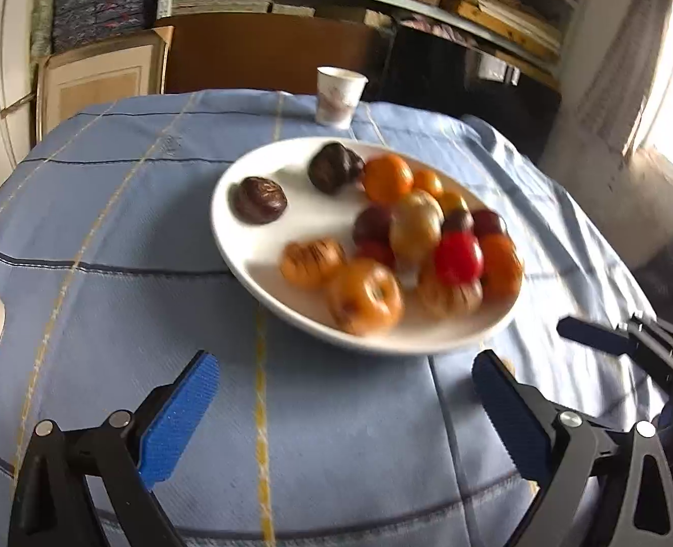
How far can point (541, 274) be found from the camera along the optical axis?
0.949 ft

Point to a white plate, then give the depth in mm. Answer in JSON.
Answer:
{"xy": [248, 242], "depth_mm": 217}

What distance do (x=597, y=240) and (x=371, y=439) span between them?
459 millimetres

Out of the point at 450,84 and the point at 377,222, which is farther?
the point at 450,84

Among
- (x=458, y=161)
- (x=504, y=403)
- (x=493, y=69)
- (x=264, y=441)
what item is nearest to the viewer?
(x=504, y=403)

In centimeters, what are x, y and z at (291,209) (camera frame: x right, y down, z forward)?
(-3.9, -5.5, 26.5)

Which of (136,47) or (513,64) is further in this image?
(513,64)

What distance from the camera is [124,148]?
0.998ft

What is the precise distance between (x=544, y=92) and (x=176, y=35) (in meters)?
1.668

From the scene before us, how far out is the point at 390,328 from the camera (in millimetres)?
175

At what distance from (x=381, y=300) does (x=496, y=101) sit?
4.703ft

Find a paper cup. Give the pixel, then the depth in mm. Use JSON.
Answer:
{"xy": [339, 96], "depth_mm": 394}

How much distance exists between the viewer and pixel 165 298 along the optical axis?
0.187 m

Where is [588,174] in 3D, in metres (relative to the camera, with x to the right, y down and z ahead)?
(1.257, -0.488, 1.119)

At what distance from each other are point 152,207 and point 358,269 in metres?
0.201

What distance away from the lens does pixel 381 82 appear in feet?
3.472

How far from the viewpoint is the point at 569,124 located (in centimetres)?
114.0

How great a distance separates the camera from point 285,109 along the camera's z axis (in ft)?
1.499

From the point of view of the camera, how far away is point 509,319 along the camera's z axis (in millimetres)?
182
